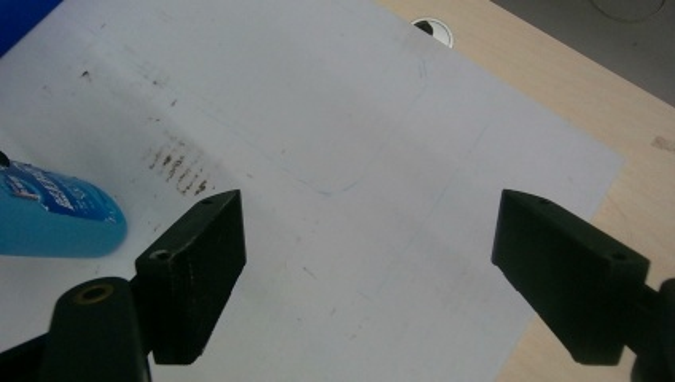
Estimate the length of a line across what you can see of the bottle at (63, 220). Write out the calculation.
Real size ≈ 6.3 cm
Opposite edges: (63, 175), (63, 257)
Size in pixels = 257 - 175 = 82 px
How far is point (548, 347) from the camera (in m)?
0.307
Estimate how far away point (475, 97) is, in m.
0.346
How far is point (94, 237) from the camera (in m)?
0.284
